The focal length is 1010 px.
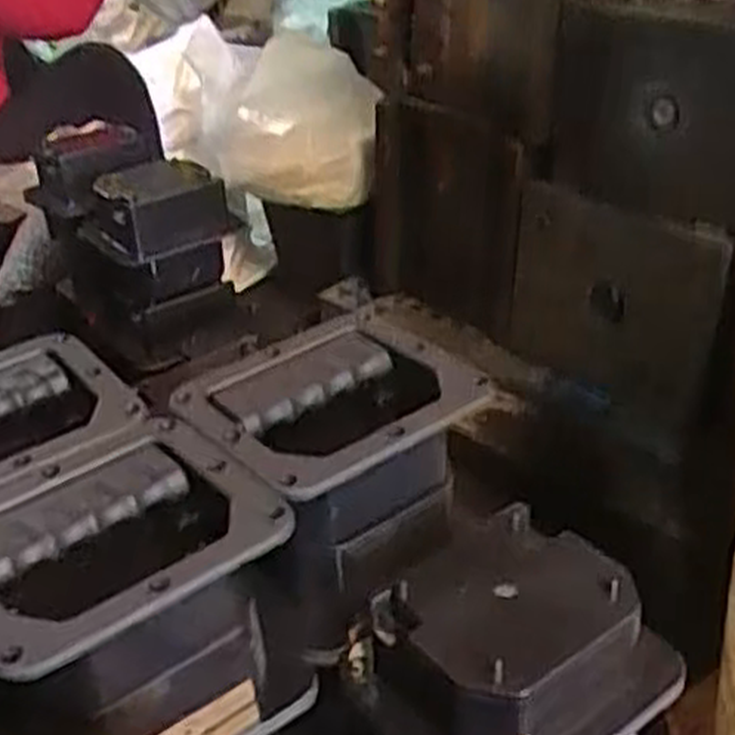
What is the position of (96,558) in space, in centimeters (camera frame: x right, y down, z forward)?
(-14.6, 10.3, 54.3)

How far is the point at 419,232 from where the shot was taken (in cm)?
162.4

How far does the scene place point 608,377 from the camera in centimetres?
136.1

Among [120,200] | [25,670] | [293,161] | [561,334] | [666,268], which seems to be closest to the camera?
[25,670]

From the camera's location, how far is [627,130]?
137.2 cm

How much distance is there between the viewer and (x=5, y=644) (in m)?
0.425

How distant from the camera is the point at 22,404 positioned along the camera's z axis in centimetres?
61.6

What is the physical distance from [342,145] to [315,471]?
50.64 inches

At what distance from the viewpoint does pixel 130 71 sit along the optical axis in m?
1.751

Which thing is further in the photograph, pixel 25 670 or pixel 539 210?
pixel 539 210

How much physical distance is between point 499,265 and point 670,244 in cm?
28.9

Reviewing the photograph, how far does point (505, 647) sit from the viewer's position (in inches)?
19.90

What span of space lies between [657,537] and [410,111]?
2.659ft

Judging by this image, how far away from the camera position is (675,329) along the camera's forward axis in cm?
127.7

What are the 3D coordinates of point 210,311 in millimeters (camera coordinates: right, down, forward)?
(-170, -61, 1098)

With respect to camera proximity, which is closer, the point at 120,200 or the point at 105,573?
the point at 105,573

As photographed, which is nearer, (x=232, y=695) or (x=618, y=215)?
(x=232, y=695)

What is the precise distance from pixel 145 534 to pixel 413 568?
14.8 cm

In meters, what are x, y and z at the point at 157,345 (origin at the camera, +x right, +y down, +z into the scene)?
(-0.233, -0.024, 1.124)

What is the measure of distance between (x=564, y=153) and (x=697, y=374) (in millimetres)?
417

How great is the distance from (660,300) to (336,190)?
0.655 metres

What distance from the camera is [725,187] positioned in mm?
1341

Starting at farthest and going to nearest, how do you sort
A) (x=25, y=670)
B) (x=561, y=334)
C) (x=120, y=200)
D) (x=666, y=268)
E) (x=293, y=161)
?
(x=293, y=161) > (x=561, y=334) > (x=666, y=268) > (x=120, y=200) > (x=25, y=670)
